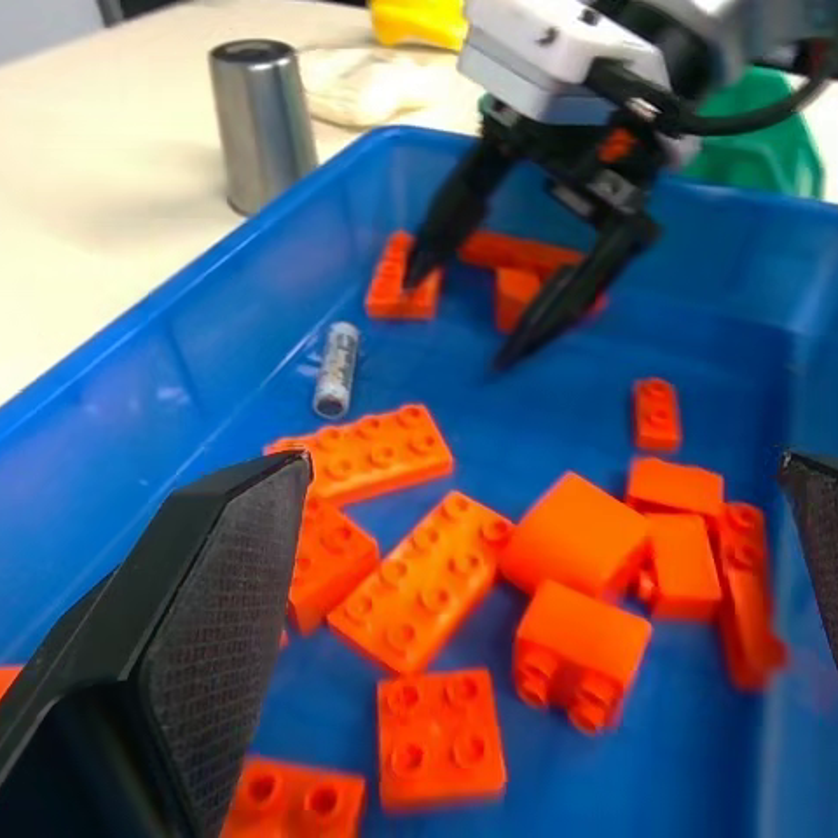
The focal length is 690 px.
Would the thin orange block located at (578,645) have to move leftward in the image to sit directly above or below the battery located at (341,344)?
yes
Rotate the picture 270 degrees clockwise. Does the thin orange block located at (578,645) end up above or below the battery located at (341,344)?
above
